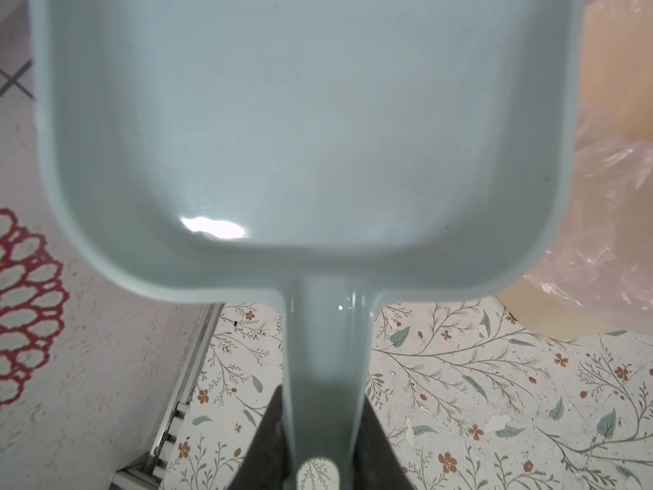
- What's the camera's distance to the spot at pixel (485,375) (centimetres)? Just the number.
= 34.9
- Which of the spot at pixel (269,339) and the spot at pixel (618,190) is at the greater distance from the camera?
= spot at pixel (269,339)
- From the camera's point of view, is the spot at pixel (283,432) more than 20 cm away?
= no
